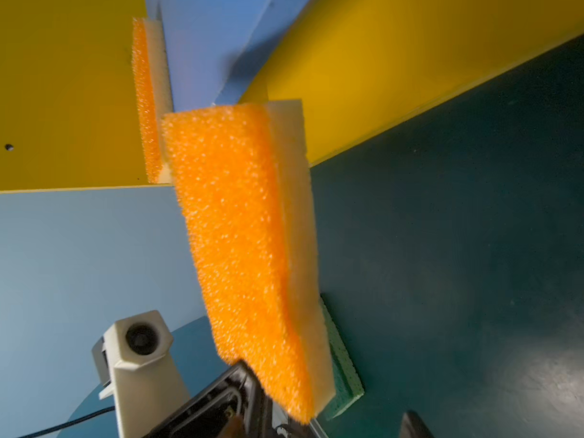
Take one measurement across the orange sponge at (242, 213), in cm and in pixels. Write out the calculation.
Real span: about 10.3 cm
Edges: (230, 106), (263, 387)
Apparent span = sqrt((263 - 230)^2 + (387 - 106)^2) = 283 px
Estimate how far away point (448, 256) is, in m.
0.23
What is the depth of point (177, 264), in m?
0.57
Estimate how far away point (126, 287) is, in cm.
53.8
